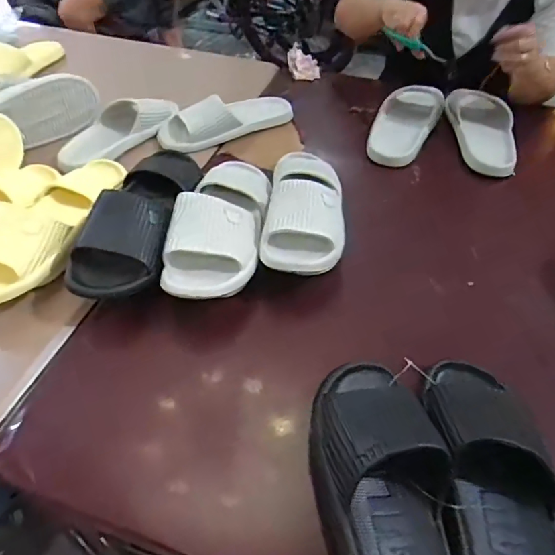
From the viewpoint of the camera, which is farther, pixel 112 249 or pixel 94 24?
pixel 94 24

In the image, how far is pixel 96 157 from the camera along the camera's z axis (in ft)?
2.54

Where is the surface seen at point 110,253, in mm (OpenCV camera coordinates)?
(-203, -30, 567)

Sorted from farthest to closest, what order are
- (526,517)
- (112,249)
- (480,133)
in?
(480,133) → (112,249) → (526,517)

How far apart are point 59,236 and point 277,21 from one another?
8.020 ft

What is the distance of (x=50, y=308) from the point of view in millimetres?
607

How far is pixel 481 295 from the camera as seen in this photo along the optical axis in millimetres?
608

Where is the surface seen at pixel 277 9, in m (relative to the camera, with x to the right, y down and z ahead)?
(0.002, -1.508, 2.525)

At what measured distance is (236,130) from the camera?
0.86m

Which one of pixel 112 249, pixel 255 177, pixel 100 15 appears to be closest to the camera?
pixel 112 249

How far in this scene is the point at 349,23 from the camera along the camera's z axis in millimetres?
1005

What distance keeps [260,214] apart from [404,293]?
0.765 ft

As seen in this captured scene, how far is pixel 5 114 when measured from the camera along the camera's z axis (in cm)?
76.1

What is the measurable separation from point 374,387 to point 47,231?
437 mm

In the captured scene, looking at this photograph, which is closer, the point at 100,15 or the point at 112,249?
the point at 112,249

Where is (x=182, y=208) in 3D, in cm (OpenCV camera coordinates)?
(-12.1, -8.8, 58.9)

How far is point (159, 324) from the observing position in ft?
2.14

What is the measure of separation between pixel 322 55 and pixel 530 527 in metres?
2.43

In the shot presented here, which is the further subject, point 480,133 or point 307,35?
point 307,35

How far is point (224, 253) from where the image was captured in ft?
1.89

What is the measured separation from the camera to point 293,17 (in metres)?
2.50

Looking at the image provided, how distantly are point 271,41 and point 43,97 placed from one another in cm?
214.7

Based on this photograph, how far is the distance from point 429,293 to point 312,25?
2.43 meters
